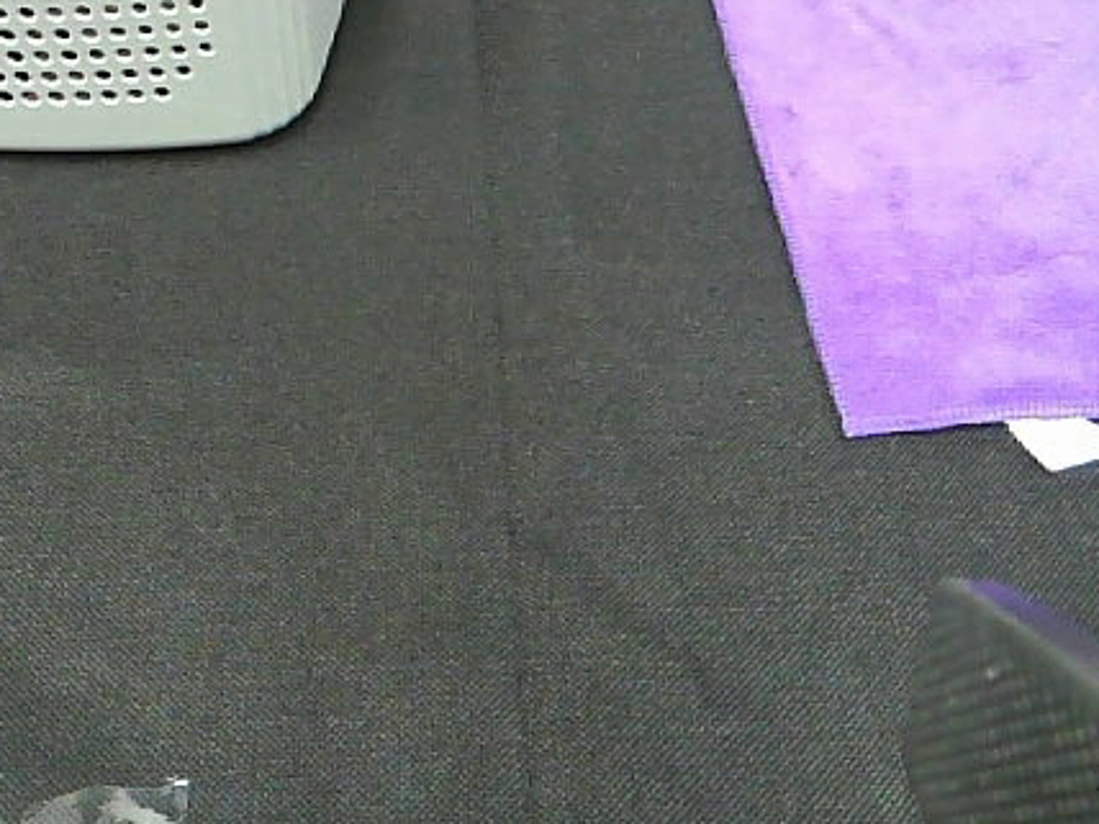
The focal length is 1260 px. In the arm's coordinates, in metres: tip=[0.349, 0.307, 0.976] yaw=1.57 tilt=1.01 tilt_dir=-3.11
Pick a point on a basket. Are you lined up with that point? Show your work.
Basket: at (34, 1)
Where the gripper would land if lowered vertically: below the picture
Error right in the picture ≈ -0.130 m
Error up in the picture ≈ 0.298 m
Picture right, in the arm's axes = (cos(yaw), sin(yaw)) = (cos(1.57), sin(1.57)) = (0.001, 1.000)
Picture up, in the arm's axes = (-sin(yaw), cos(yaw)) = (-1.000, 0.001)
Move = error right × picture right + error up × picture up = -0.130 × (0.001, 1.000) + 0.298 × (-1.000, 0.001) = (-0.298, -0.130) m
Target = tip + move = (0.349, 0.307) + (-0.298, -0.130) = (0.051, 0.177) m
Distance to move = √((-0.298)² + (-0.130)²) = 0.325 m
Lined up (within 0.02 m)? 0.325 ≥ 0.02, so no
